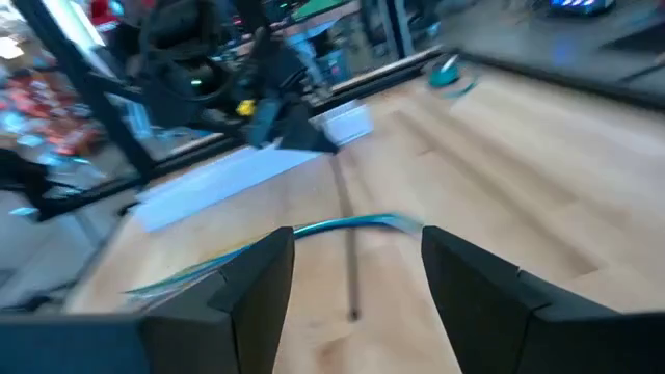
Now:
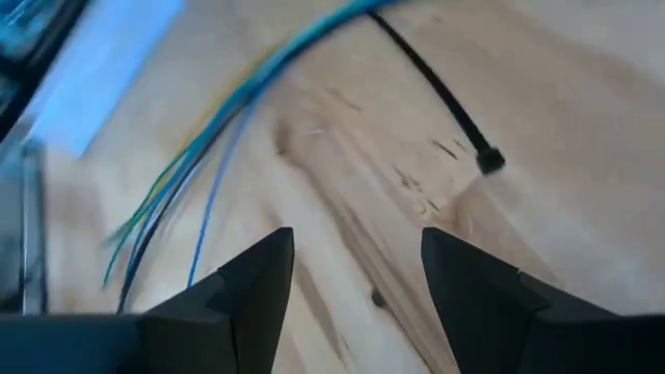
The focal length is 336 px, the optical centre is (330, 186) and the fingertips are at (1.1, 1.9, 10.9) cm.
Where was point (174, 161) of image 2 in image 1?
[204, 262]
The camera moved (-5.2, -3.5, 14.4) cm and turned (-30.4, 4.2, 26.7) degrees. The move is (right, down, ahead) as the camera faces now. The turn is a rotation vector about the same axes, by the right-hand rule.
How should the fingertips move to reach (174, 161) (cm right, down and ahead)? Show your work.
Match in image 1: (204, 262)
Lens distortion: small, but the shift is too small to rely on once the turn is undone
Depth by eye ~ 27.3 cm
Right of the camera = (x - centre x) * depth / focal length = (174 - 330) * 27.3 / 336 = -12.7 cm
Down from the camera = (y - centre y) * depth / focal length = (161 - 186) * 27.3 / 336 = -2.0 cm
Offset = (right, down, depth) - fingertips = (-12.7, -2.0, 27.3) - (1.1, 1.9, 10.9) = (-13.8, -3.9, 16.4) cm
Between the fingers? no
